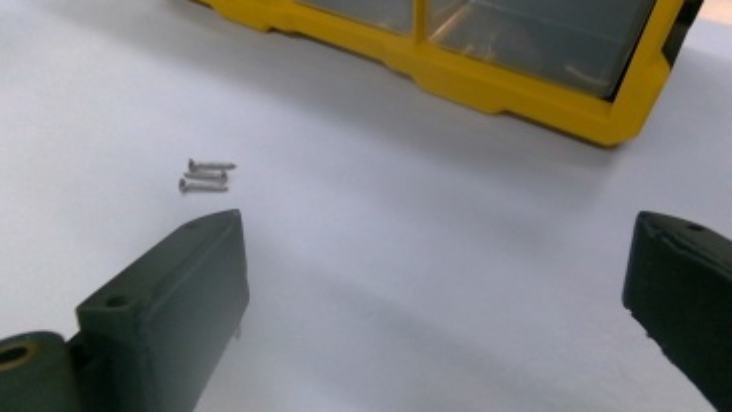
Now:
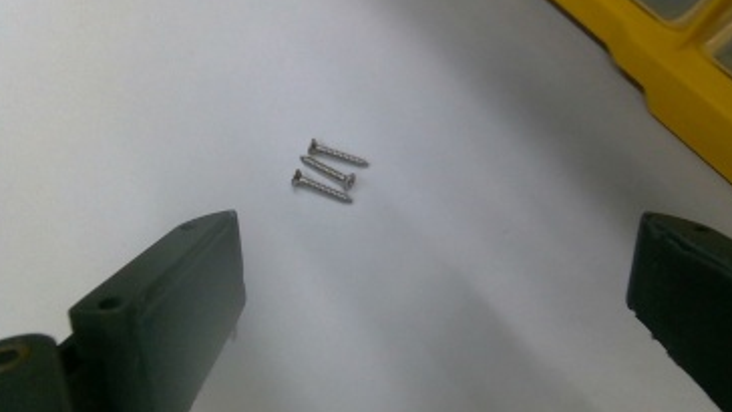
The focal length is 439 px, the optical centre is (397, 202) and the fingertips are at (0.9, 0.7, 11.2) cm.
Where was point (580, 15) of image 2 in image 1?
[357, 48]
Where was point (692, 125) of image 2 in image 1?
[447, 86]
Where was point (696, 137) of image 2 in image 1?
[454, 93]
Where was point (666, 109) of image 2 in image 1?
[429, 83]
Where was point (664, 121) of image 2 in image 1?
[433, 92]
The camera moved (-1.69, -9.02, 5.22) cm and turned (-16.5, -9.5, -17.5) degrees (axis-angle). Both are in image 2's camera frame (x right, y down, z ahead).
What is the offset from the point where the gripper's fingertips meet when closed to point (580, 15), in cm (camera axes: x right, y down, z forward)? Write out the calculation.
Match in image 1: (357, 48)
Lens distortion: small
Without the rotation = (357, 48) rotated by (16.5, 9.5, 17.5) degrees = (507, -109)
Disparity in y = -109 − 15 = -124 px
Pixels from centre = -109 − 202 = -311 px
Depth = (focal length × move down − pixels from centre × move ahead) ÷ disparity = (439 × (-9.02) − (-311) × 5.22) ÷ (-124) = (-3959.78 − (-1623.42)) ÷ (-124) = -2336.36 ÷ (-124) = 18.8 cm
Right of the camera = (x − centre x) × depth ÷ focal length = (580 − 397) × 18.8 ÷ 439 = 7.8 cm
Down from the camera = (y − centre y) × depth ÷ focal length = (15 − 202) × 18.8 ÷ 439 = -8.0 cm
From the fingertips = (right, down, depth) − fingertips = (7.8, -8.0, 18.8) − (0.9, 0.7, 11.2) = (6.9, -8.7, 7.6) cm
Is that point where the fingertips would close? no
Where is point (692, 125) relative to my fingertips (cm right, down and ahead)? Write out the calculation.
Match in image 1: (447, 86)
Lens distortion: small
Without the rotation = (447, 86) rotated by (16.5, 9.5, 17.5) degrees = (594, -34)
Disparity in y = -34 − 125 = -159 px
Pixels from centre = -34 − 202 = -236 px
Depth = (focal length × move down − pixels from centre × move ahead) ÷ disparity = (439 × (-9.02) − (-236) × 5.22) ÷ (-159) = (-3959.78 − (-1231.92)) ÷ (-159) = -2727.86 ÷ (-159) = 17.2 cm
Right of the camera = (x − centre x) × depth ÷ focal length = (692 − 397) × 17.2 ÷ 439 = 11.6 cm
Down from the camera = (y − centre y) × depth ÷ focal length = (125 − 202) × 17.2 ÷ 439 = -3.0 cm
From the fingertips = (right, down, depth) − fingertips = (11.6, -3.0, 17.2) − (0.9, 0.7, 11.2) = (10.7, -3.7, 6.0) cm
Is that point where the fingertips would close? no
